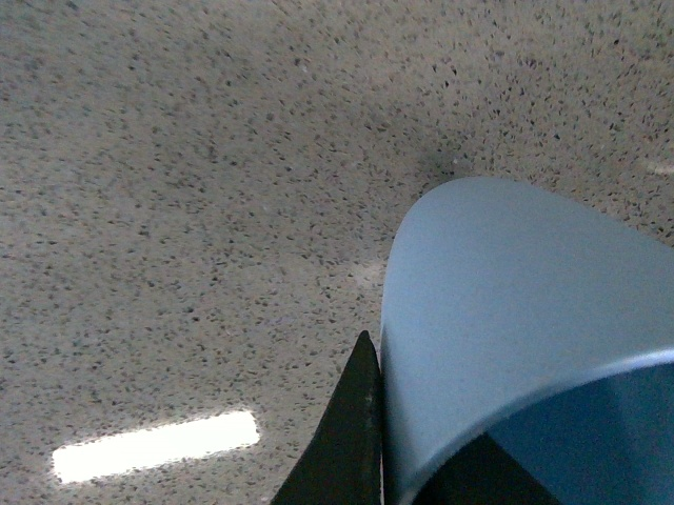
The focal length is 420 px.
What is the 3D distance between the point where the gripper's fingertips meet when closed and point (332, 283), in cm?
8.5

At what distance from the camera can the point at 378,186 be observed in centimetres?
18.0

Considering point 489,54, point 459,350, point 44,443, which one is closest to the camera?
point 459,350

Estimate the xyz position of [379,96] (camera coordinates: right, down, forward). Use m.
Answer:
(0.018, -0.068, 0.175)

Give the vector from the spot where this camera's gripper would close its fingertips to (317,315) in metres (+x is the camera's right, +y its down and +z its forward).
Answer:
(-0.017, 0.004, 0.085)

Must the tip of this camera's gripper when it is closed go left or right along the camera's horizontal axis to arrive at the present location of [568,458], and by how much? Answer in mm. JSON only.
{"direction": "right", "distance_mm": 54}

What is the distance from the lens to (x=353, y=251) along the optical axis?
0.602ft

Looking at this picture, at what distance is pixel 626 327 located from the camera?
57mm

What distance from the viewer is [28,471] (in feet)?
0.642

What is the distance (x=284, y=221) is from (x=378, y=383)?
113mm

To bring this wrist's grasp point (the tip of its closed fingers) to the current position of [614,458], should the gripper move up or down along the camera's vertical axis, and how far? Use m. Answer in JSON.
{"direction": "down", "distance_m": 0.030}

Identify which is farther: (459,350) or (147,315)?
(147,315)

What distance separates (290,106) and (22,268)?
0.137 metres

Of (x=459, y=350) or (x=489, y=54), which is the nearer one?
(x=459, y=350)

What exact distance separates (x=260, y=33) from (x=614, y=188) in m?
0.165

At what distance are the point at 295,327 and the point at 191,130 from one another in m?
0.096

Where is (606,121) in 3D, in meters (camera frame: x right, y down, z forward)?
(0.116, -0.059, 0.179)

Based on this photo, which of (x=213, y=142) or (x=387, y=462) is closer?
(x=387, y=462)

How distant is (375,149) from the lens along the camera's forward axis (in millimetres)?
178

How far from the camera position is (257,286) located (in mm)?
185

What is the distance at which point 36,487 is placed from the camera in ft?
0.646

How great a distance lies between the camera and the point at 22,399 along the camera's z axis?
0.191 m

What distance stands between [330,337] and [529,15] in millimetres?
159

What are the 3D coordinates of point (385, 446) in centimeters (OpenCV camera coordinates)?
(0.9, 3.3, 7.4)

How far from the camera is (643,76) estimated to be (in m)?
0.175

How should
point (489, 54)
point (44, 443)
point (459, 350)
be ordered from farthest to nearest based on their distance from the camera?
point (44, 443) → point (489, 54) → point (459, 350)

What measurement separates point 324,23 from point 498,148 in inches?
3.52
